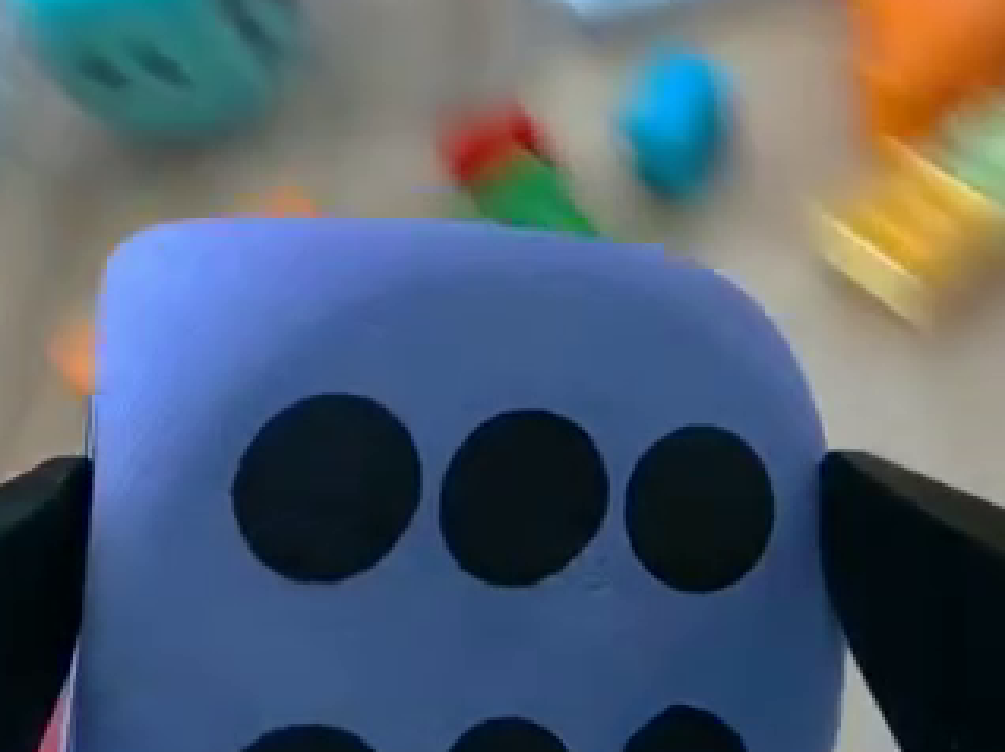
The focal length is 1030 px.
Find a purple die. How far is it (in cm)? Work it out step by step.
Position in the image: (453, 526)
Opposite edges: (90, 548), (816, 548)
Size in the image = 816 - 90 = 726 px
Actual size ≈ 7.2 cm
Distance from the camera = focal length × actual size / size in the image = 1030 × 7.2 / 726 = 10.2 cm
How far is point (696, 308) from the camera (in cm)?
11.1
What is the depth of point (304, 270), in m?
0.104
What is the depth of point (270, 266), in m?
0.104
